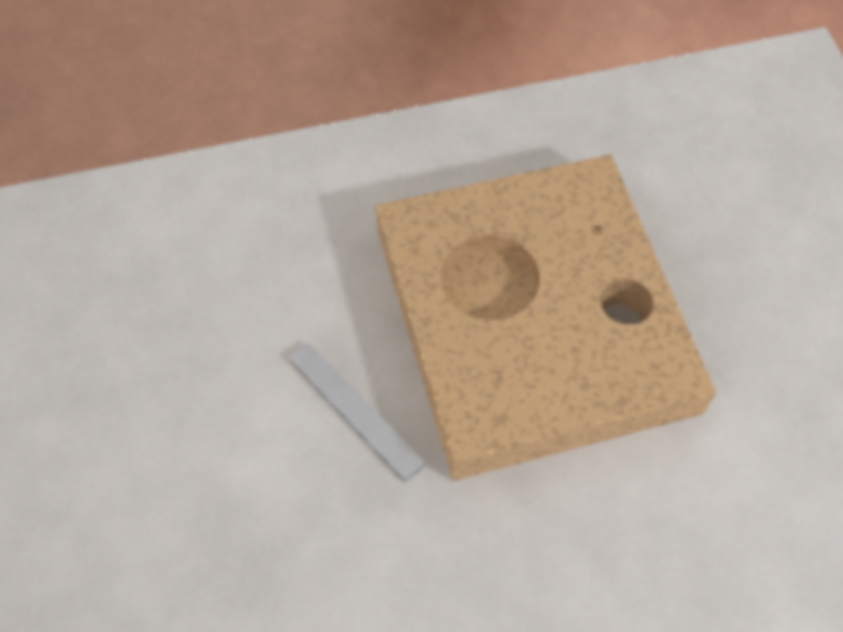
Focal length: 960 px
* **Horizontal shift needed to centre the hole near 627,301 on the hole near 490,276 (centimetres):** 7
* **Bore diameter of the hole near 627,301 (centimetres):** 3
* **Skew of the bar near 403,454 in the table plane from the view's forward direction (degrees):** 40
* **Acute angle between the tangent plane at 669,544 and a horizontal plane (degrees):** 0
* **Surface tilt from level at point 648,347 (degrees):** 0
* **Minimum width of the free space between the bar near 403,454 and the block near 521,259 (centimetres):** 1
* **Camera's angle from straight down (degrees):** 30
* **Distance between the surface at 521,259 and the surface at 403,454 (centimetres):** 13
